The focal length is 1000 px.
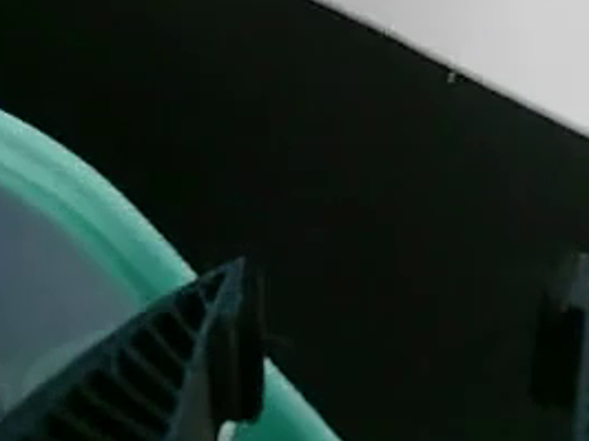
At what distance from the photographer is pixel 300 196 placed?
408 millimetres

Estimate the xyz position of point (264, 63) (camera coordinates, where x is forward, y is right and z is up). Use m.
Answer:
(0.440, -0.013, 0.070)

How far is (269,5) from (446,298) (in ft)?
0.531

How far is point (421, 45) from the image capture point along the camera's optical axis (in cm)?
43.9

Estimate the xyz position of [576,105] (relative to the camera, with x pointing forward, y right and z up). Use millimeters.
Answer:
(418, 120, 49)

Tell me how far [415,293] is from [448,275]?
0.65 inches

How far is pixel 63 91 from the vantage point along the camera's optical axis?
16.55 inches

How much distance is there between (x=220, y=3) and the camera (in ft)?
1.491

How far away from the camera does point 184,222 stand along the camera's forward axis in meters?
0.396

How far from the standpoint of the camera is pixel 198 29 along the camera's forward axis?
445mm

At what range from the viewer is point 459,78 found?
1.462ft

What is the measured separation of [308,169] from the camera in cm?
41.4

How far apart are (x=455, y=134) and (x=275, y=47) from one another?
0.089 meters

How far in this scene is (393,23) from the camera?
43.8 cm

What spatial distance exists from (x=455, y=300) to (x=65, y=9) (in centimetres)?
21.2

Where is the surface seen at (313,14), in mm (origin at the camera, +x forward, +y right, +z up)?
(457, 9, 96)
